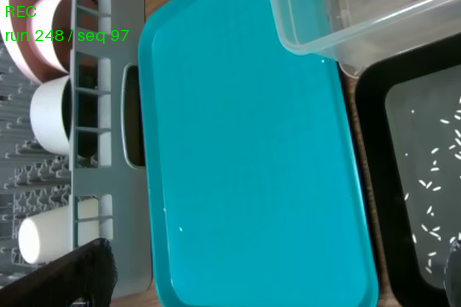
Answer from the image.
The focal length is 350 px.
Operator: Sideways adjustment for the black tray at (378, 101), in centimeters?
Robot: right: 8.3
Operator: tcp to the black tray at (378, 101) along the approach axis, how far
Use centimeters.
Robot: 20.6
